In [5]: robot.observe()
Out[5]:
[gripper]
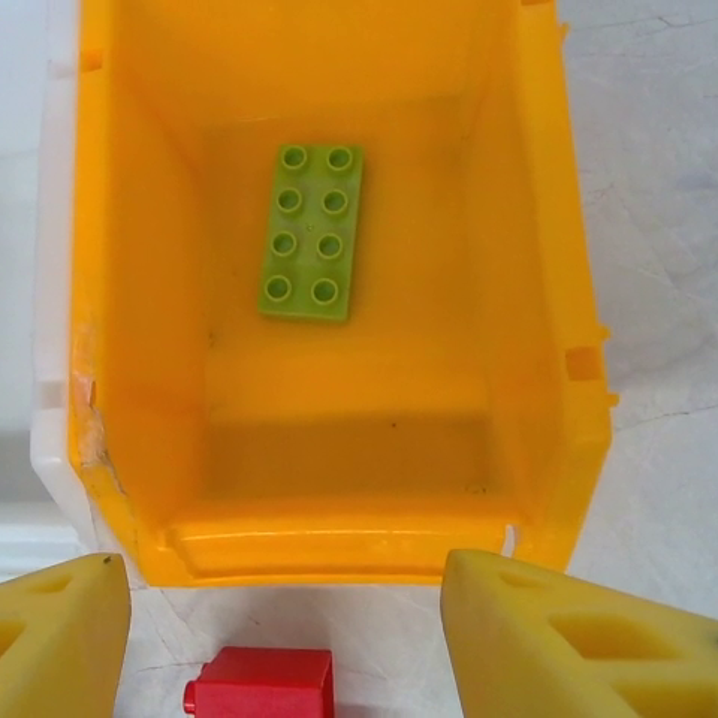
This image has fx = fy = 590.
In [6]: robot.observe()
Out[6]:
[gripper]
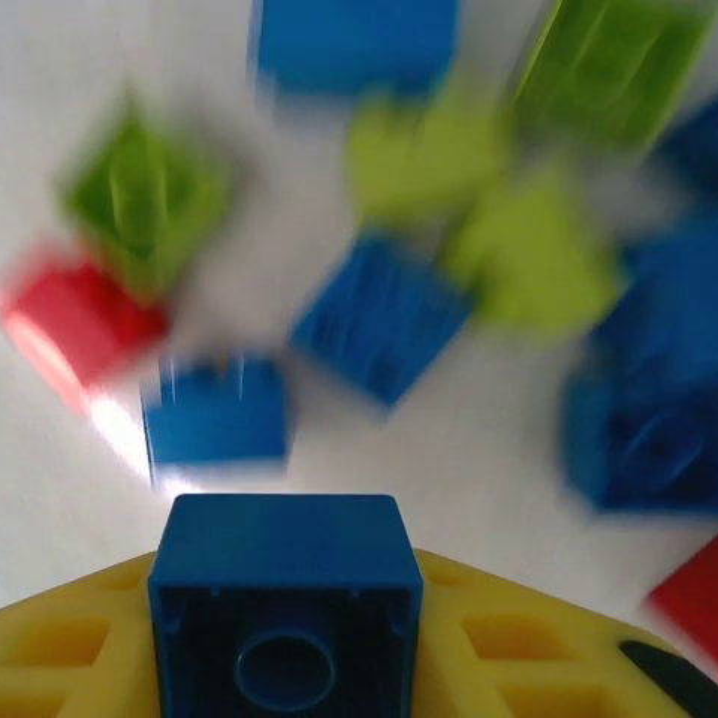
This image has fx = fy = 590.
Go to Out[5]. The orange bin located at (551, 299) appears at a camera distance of 127 mm.
